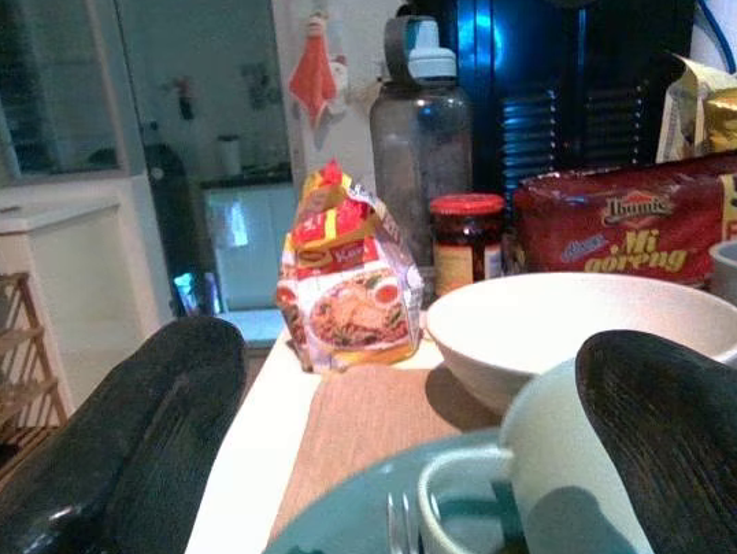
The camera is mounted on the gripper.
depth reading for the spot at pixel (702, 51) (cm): 56.2
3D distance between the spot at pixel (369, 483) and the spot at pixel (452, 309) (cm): 14.6
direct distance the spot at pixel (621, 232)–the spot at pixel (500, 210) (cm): 9.3
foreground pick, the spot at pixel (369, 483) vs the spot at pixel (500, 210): spot at pixel (369, 483)
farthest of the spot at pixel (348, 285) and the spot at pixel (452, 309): spot at pixel (348, 285)
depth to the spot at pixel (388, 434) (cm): 31.3
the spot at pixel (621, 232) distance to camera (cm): 38.3
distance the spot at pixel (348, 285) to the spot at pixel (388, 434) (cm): 12.1
